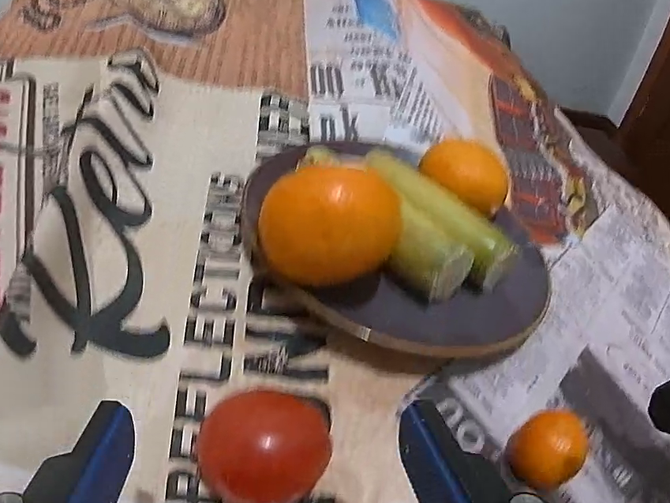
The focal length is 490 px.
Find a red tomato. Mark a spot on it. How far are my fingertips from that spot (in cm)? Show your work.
Where the fingertips would meet: pixel (268, 410), depth ≈ 13.1 cm
Red tomato: pixel (265, 452), depth ≈ 16.0 cm
Forward = object depth - fingertip depth = 16.0 - 13.1 = 2.9 cm
Right of the fingertips ≈ -0.1 cm
Down from the fingertips ≈ 2.3 cm
Distance = √(forward² + right² + down²) = √(2.9² + (-0.1)² + 2.3²) = 3.7 cm
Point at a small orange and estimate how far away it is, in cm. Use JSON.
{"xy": [547, 447], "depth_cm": 18.1}
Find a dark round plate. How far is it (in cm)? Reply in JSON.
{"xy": [451, 320], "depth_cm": 24.7}
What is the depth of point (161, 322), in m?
0.230
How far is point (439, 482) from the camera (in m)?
0.085
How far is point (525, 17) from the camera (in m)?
1.371
